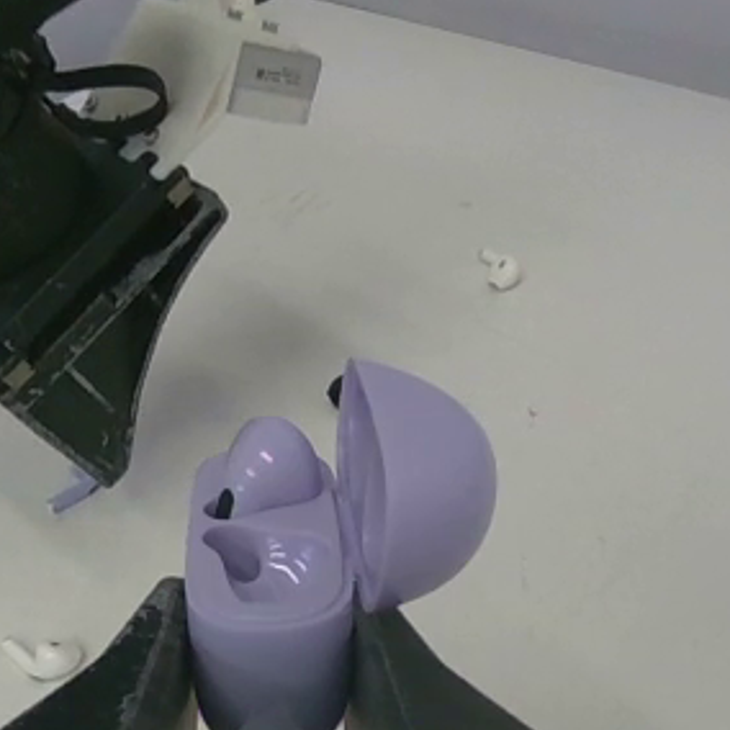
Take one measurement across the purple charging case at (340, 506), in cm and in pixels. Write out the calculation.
True size: about 4.7 cm
Opposite edges: (195, 689), (434, 389)
Apparent size = sqrt((434 - 195)^2 + (689 - 389)^2) = 384 px
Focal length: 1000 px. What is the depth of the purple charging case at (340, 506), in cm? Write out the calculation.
Depth = focal length * true size / apparent size = 1000 * 4.7 / 384 = 12.2 cm
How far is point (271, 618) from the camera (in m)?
0.11
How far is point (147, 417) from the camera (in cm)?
45.9
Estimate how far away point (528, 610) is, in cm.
35.1
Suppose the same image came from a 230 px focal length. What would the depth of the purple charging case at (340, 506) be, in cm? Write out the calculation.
Depth = focal length * true size / apparent size = 230 * 4.7 / 384 = 2.8 cm
